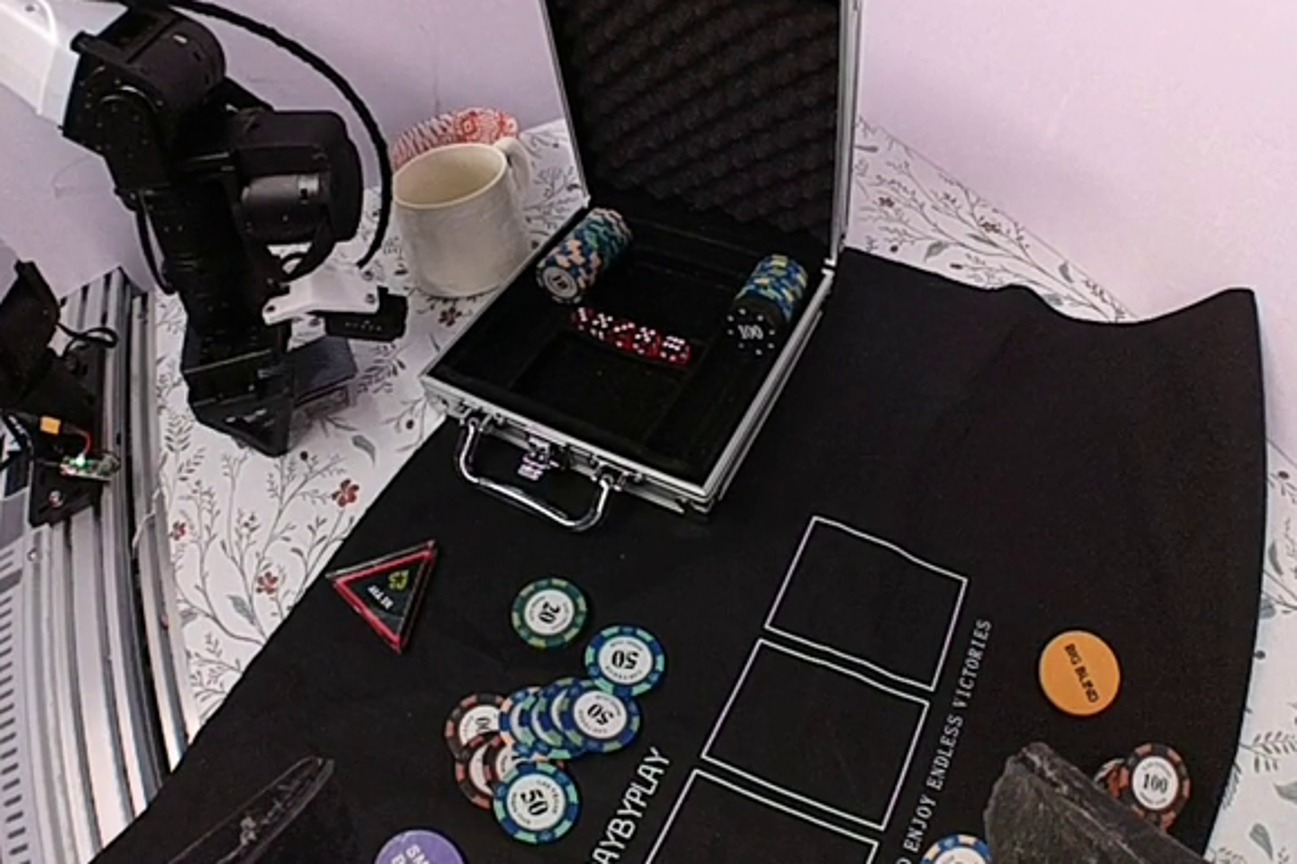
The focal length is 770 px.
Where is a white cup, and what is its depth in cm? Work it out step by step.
Location: (463, 171)
Opposite edges: (399, 228), (522, 212)
Apparent size = √((522 − 399)² + (228 − 212)²) = 124 px
Actual size ≈ 9.1 cm
Depth = focal length × actual size / apparent size = 770 × 9.1 / 124 = 56.5 cm
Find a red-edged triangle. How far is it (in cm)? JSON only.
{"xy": [382, 589], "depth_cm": 40.4}
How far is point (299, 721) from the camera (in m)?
0.356
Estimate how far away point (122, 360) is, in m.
0.554
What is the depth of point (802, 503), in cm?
43.2
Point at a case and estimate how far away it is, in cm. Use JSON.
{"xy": [707, 70], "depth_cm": 44.1}
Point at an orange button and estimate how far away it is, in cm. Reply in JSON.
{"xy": [1075, 665], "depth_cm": 35.3}
